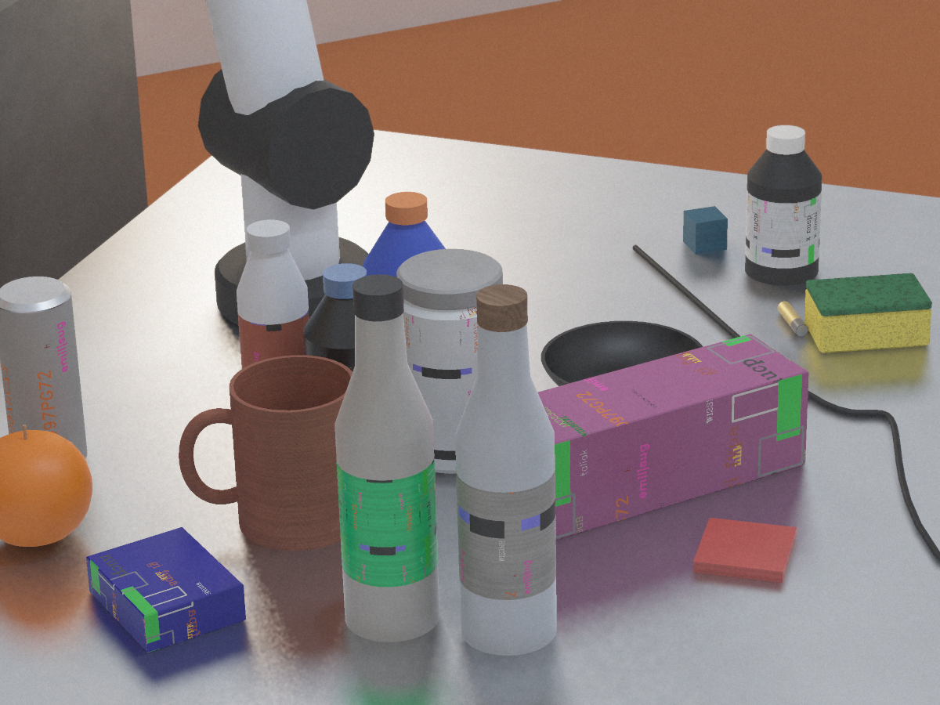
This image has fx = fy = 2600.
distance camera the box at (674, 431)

about 5.7 ft

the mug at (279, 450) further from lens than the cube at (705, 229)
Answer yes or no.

no

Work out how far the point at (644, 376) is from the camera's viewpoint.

about 5.8 ft

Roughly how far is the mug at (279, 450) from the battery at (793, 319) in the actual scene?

about 1.6 ft

